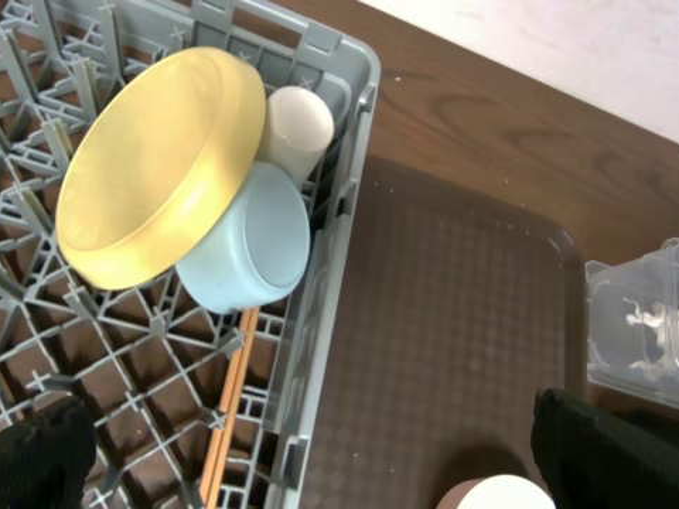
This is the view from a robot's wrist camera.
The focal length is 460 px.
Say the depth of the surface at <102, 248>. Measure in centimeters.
About 26.0 cm.

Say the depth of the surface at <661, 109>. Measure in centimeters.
About 63.7 cm.

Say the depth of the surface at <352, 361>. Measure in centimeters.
About 41.5 cm.

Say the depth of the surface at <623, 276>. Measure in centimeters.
About 51.9 cm.

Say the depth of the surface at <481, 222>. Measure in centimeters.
About 51.4 cm.

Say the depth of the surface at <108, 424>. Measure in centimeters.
About 32.7 cm.

